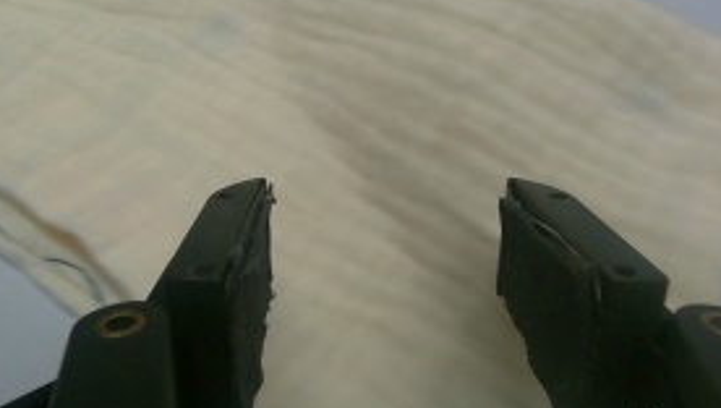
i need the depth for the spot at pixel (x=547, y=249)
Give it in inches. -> about 3.3 inches
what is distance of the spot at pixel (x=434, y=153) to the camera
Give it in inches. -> about 5.9 inches
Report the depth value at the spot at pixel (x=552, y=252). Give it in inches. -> about 3.3 inches
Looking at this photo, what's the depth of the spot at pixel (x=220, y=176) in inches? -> about 6.1 inches
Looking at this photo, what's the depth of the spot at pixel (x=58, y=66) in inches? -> about 7.0 inches
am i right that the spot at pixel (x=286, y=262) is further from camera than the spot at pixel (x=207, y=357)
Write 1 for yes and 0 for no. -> 1
